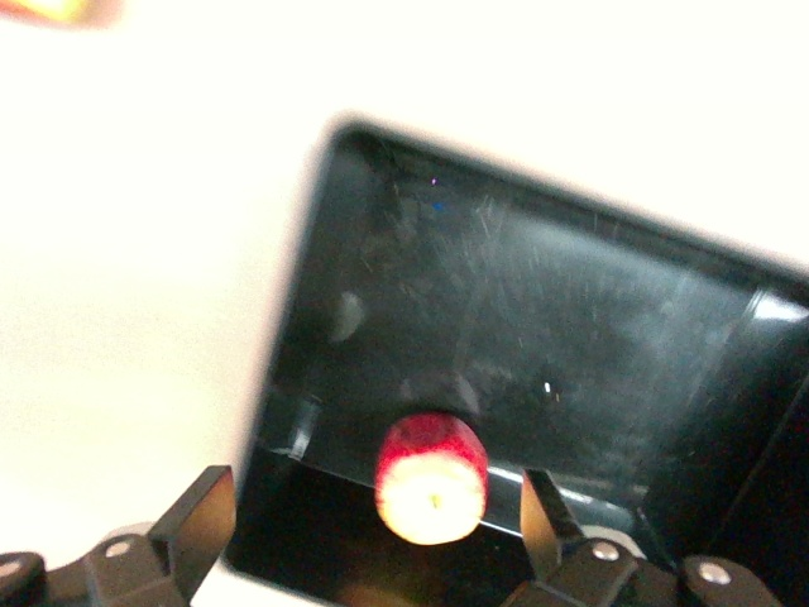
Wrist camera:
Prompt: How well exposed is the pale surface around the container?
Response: It is overexposed, looking almost pure white in places.

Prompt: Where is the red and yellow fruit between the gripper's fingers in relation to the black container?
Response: Inside or over it

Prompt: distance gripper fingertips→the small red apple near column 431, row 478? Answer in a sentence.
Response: The separation between the fingertips and the small red apple near column 431, row 478 measures 12.4 centimeters.

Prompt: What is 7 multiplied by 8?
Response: 7 multiplied by 8 is 56.

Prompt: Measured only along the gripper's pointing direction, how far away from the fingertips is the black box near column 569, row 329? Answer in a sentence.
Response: For the fingertips to be even with the black box near column 569, row 329, the arm must advance 15.5 centimeters.

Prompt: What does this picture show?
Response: A robot gripper is held over a shiny black bin on a pale surface, with a red and yellow apple between its two fingers.

